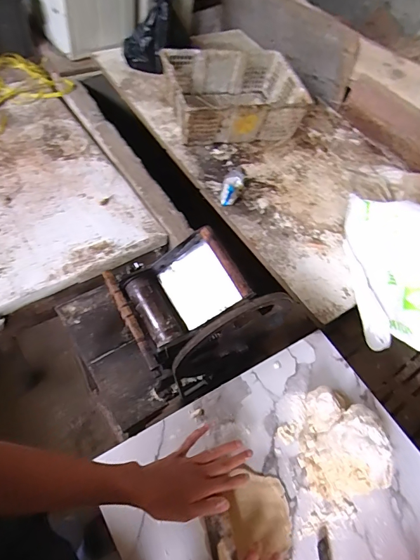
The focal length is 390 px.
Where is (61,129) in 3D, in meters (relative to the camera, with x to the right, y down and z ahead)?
(-0.514, -0.520, 1.339)

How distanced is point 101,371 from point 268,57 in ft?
4.374

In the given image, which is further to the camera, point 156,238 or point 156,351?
point 156,238

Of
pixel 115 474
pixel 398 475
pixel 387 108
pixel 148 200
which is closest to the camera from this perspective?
pixel 115 474

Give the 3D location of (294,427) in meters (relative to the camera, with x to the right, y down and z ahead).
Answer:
(0.144, 0.252, 0.660)

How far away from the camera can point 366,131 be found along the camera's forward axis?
1616 millimetres

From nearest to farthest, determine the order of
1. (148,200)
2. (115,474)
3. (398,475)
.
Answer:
1. (115,474)
2. (398,475)
3. (148,200)

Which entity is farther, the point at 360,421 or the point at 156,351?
the point at 156,351

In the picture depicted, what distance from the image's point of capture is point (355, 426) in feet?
2.011

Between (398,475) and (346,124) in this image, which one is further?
(346,124)

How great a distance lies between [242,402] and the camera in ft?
2.211

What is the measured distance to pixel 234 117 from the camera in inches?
51.38

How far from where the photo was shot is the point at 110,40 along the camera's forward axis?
165.7cm

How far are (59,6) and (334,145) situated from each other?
118.6 cm

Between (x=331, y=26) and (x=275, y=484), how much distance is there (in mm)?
1654

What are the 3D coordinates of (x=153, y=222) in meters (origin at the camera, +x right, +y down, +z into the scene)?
(-0.173, -0.175, 1.174)

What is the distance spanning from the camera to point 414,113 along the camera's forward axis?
4.852 ft

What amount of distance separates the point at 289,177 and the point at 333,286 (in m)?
0.459

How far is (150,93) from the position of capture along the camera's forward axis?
1.484 m

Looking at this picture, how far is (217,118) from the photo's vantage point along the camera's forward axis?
4.202 feet

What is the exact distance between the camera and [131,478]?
1.591 feet

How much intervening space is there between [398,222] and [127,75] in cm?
115.9

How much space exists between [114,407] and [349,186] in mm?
1087
